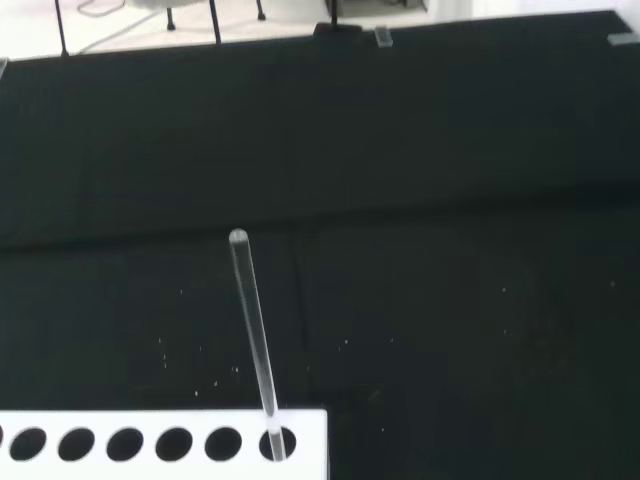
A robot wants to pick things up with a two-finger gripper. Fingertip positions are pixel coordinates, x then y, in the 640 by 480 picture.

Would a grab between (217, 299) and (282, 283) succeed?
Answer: Yes

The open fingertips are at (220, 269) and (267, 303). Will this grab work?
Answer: Yes

